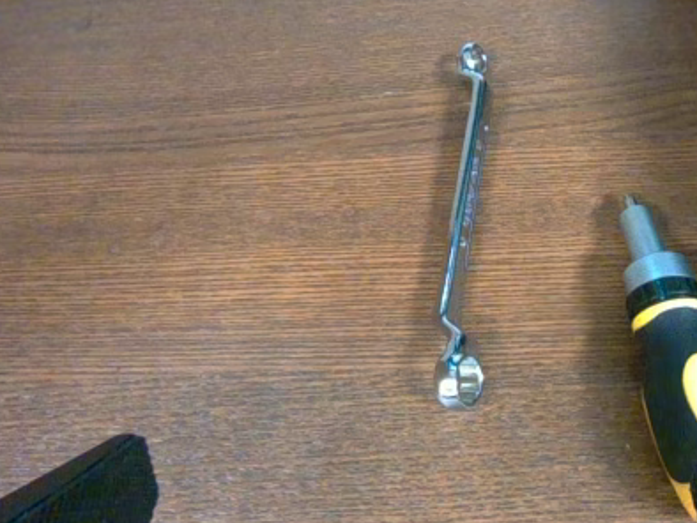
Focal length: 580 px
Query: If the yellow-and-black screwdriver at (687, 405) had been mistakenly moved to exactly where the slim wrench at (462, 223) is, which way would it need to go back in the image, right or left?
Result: Right.
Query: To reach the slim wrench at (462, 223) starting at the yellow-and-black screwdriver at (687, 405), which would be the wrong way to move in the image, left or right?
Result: Right.
